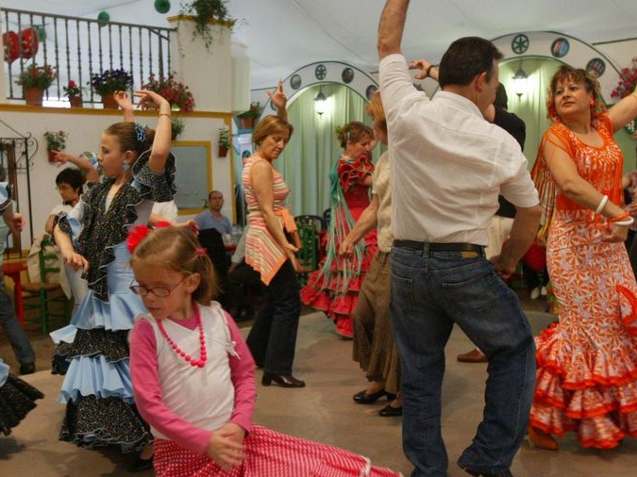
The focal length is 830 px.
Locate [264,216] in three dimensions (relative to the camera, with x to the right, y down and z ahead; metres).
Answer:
(-0.30, -0.12, 4.60)

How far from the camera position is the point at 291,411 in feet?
13.8

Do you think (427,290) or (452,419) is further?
(452,419)

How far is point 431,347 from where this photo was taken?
2.96m

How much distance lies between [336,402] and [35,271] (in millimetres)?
3840

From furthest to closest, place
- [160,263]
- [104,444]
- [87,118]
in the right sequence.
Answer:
[87,118] → [104,444] → [160,263]

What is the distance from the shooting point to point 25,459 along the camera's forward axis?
3570 millimetres

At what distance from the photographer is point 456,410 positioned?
13.8 ft

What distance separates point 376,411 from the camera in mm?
4196

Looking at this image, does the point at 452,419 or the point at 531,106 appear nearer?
the point at 452,419

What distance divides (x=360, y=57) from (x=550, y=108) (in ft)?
29.3

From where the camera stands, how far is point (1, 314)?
5595 mm

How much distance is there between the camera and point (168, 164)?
339 centimetres

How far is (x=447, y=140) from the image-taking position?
2745 millimetres

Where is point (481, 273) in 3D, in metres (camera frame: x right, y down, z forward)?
(0.55, 0.12, 2.81)

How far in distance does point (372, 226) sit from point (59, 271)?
3.78 m

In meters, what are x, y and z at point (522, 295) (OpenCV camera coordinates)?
(2.24, 0.63, 9.22)

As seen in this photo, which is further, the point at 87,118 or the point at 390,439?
the point at 87,118

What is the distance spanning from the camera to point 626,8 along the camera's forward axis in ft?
31.5

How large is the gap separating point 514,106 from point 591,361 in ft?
28.2

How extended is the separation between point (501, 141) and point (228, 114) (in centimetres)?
898

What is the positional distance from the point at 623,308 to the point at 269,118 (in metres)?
2.07

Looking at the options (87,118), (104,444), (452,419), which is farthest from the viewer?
(87,118)
